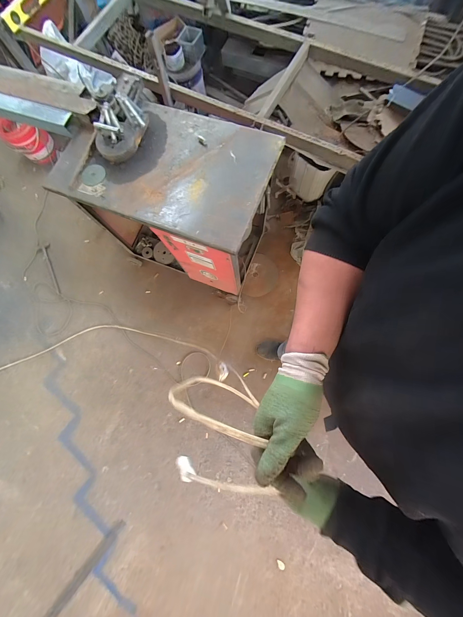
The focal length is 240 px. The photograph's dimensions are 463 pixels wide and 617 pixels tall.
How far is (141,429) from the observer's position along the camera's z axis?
1302 mm

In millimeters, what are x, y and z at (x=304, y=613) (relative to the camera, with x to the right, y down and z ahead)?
(329, 1370, 1086)

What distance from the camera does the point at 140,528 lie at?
3.889 feet

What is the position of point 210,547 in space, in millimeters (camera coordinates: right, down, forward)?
(-104, 1162, 1176)

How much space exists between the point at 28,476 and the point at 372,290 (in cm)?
181.7

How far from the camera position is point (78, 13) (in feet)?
4.564

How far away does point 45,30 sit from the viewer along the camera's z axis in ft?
3.986

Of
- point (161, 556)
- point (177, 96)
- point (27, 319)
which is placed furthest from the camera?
point (27, 319)

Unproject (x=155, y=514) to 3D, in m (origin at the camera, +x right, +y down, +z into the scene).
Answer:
(-0.381, 1.026, 1.207)

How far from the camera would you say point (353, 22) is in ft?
3.916

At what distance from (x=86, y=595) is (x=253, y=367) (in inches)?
50.88

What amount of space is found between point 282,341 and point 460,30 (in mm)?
1780

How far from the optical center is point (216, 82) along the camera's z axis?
1623 mm

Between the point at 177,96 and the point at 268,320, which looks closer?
the point at 177,96

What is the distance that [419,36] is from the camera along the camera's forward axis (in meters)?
1.221

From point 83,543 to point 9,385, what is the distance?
2.966 feet

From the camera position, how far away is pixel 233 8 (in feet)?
4.051

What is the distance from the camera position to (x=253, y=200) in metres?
0.811

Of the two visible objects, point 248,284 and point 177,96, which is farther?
point 248,284

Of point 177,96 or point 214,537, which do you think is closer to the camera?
point 177,96

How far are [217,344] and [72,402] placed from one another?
0.871 m

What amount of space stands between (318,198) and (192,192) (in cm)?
92.8

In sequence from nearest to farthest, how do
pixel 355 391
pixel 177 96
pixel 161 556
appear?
pixel 355 391, pixel 177 96, pixel 161 556
